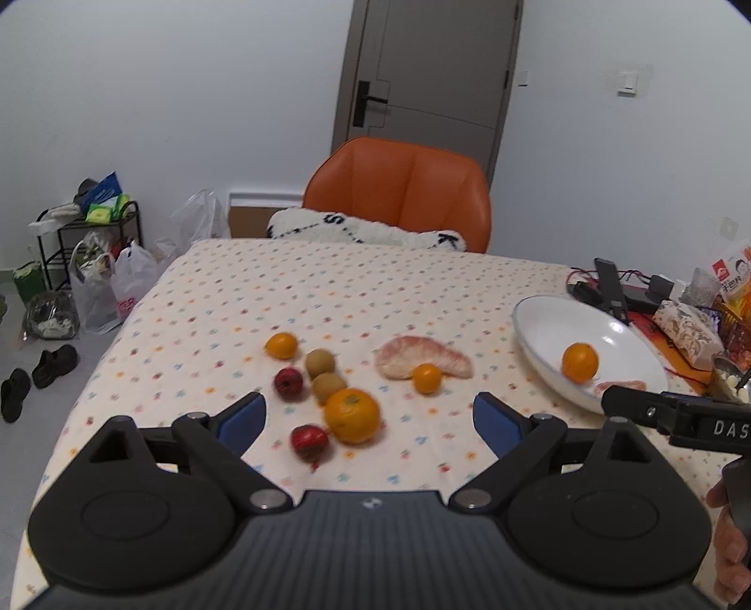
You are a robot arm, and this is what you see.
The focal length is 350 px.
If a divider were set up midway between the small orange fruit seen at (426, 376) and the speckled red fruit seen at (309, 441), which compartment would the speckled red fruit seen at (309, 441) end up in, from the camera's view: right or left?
left

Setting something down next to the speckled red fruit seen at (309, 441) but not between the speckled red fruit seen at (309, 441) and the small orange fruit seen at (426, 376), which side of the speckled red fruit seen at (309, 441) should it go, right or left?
left

